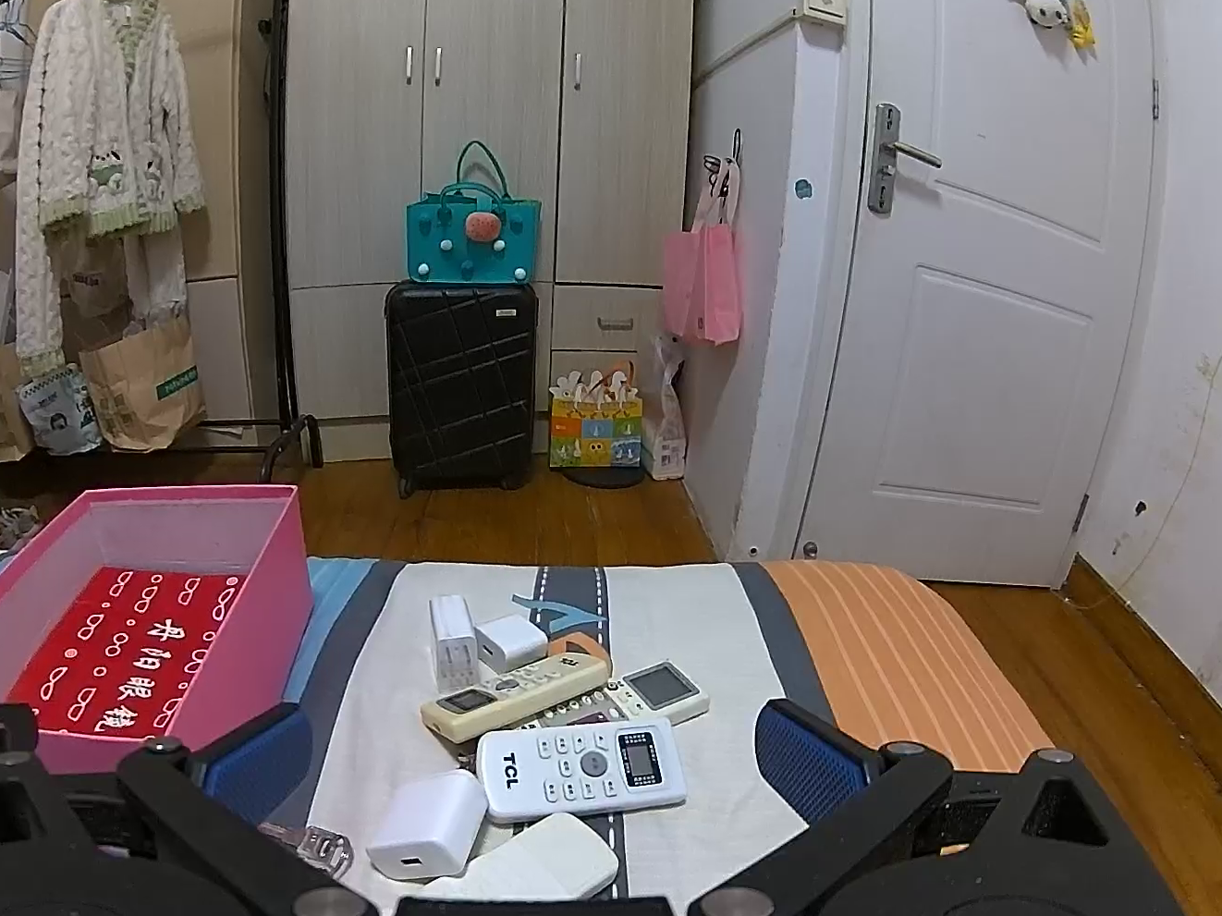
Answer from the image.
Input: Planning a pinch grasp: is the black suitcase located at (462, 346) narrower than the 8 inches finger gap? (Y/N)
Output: N
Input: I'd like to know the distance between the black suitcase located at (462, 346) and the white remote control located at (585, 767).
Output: around 53.4 inches
